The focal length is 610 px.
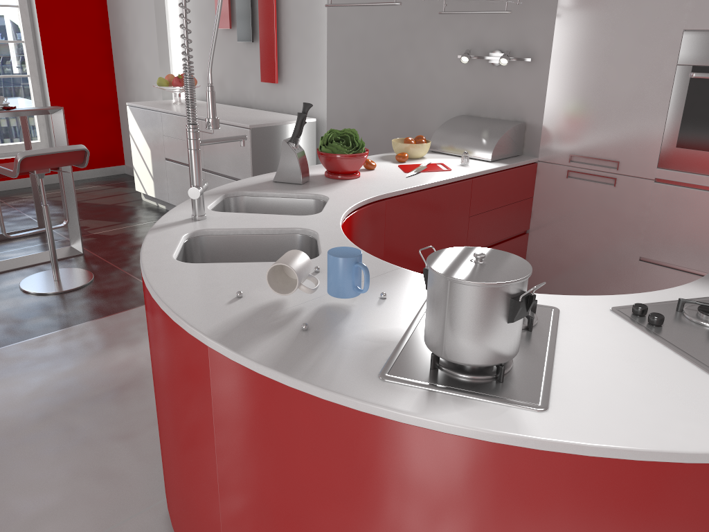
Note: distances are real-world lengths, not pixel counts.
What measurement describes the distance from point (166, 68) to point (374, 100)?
2.75 metres

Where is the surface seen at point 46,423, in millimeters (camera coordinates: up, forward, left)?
(-625, 2438, 1225)

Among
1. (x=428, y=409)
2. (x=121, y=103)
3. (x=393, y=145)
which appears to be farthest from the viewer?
(x=121, y=103)

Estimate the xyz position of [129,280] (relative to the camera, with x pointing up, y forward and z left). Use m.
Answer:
(-0.09, 3.85, 1.41)

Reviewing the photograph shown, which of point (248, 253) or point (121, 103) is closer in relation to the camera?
point (248, 253)

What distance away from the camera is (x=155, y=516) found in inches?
78.0

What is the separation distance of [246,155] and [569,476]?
3.67m

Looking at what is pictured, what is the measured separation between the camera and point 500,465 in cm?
99

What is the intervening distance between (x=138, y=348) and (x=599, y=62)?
8.60 ft

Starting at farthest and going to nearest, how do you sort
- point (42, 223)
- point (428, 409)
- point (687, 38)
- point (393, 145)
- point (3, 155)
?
1. point (3, 155)
2. point (42, 223)
3. point (393, 145)
4. point (687, 38)
5. point (428, 409)

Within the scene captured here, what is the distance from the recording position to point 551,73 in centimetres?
309

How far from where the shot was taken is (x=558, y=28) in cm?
301

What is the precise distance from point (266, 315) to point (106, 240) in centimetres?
364

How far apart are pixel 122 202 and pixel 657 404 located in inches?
209

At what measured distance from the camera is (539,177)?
3271 mm

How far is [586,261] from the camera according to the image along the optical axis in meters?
3.19

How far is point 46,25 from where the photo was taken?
19.1 ft

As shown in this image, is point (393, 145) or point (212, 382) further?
point (393, 145)

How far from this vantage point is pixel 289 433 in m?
1.16

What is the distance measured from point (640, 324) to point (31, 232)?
11.8ft

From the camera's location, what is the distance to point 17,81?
589 centimetres

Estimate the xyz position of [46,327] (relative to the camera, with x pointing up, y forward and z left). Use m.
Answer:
(-0.32, 3.23, 1.62)

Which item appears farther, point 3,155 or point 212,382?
point 3,155
